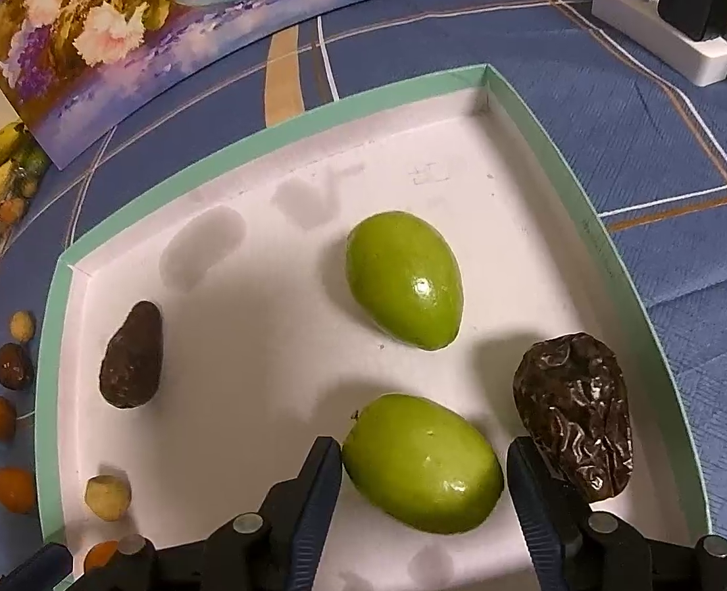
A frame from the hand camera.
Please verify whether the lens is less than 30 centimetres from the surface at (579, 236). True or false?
True.

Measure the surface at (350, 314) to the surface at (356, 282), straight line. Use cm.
2.9 centimetres

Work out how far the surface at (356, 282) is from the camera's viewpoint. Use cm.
Maybe 13.9 centimetres.

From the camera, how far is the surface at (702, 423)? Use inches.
Looks like 4.2 inches.

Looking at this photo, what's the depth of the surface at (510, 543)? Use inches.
Depth: 4.4 inches.

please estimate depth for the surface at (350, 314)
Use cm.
It's 16.5 centimetres away.

